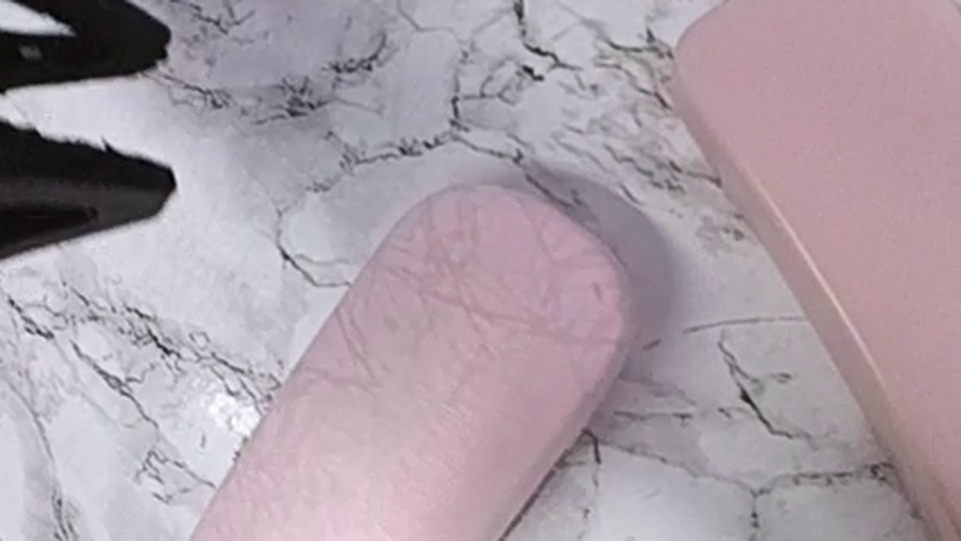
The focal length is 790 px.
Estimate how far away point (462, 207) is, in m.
0.17
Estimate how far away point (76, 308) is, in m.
0.24
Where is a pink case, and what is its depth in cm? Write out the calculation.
Location: (466, 358)
Opposite edges: (284, 389), (498, 540)
Size in the image = sqrt((498 - 284)^2 + (540 - 389)^2) = 262 px
Actual size: about 5.9 cm
Depth = focal length * actual size / size in the image = 790 * 5.9 / 262 = 17.8 cm
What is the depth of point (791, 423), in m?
0.17
